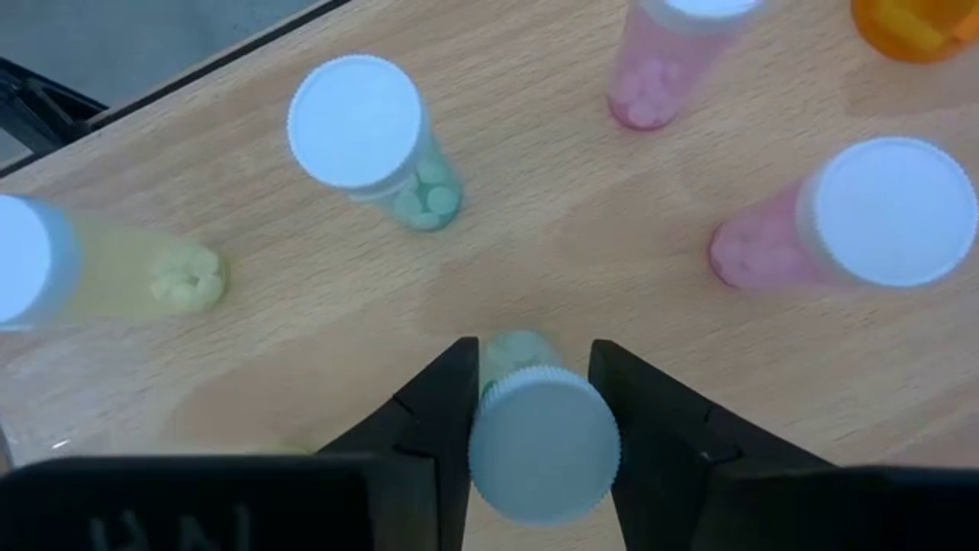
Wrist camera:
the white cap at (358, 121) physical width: 3 centimetres
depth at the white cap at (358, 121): 9 centimetres
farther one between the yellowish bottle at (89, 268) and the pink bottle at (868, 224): the yellowish bottle
